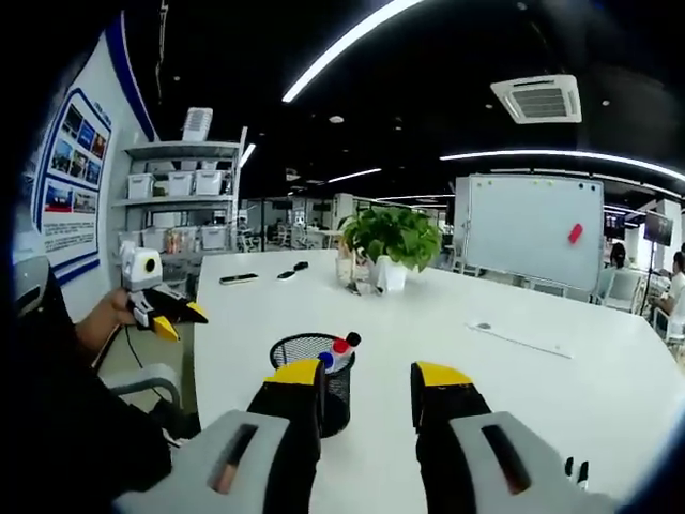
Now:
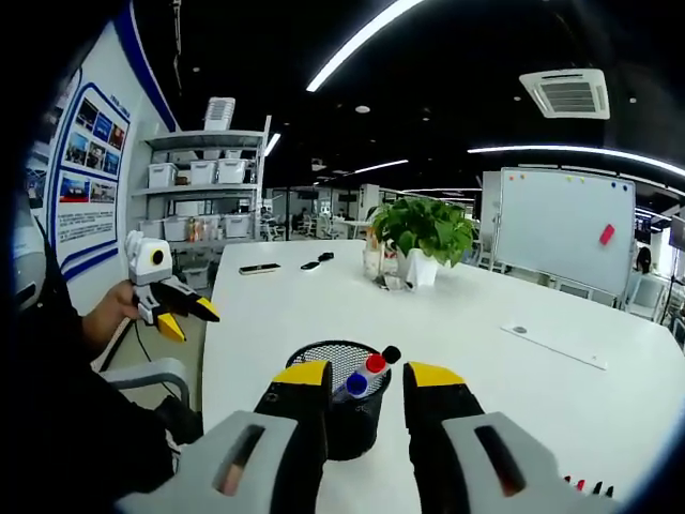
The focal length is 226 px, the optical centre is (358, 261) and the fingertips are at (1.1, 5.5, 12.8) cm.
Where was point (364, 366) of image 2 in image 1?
[332, 349]
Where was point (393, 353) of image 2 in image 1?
[354, 339]
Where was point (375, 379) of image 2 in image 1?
[340, 357]
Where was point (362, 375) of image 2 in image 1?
[330, 355]
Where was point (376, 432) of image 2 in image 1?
[348, 410]
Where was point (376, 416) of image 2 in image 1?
[346, 395]
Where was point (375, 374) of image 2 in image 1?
[340, 355]
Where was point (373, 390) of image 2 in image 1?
[338, 368]
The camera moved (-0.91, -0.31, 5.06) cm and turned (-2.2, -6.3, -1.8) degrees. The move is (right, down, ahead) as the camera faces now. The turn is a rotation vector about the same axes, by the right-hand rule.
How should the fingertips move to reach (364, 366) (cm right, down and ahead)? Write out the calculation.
Match in image 1: (332, 349)
Lens distortion: small
With the camera's turn undone = (332, 349) rotated by (2.2, 6.3, 1.8) degrees = (355, 338)
Parallax in y = 338 - 366 = -28 px
Pixels from centre = 338 - 261 = 77 px
Depth = (focal length * move down - pixels from centre * move ahead) / parallax = (226 * (-0.31) - 77 * 5.06) / (-28) = (-70.06 - 389.62) / (-28) = -459.68 / (-28) = 16.4 cm
Right of the camera: about 0.5 cm
Down from the camera: about 8.3 cm
Offset = (right, down, depth) - fingertips = (0.5, 8.3, 16.4) - (1.1, 5.5, 12.8) = (-0.6, 2.8, 3.6) cm
Between the fingers? no
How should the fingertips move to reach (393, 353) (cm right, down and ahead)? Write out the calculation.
Match in image 1: (354, 339)
Lens distortion: too large to triangulate
Estimated depth: about 16.0 cm
Right of the camera: about 2.6 cm
Down from the camera: about 7.0 cm
Offset = (right, down, depth) - fingertips = (2.6, 7.0, 16.0) - (1.1, 5.5, 12.8) = (1.5, 1.5, 3.2) cm
Between the fingers? no
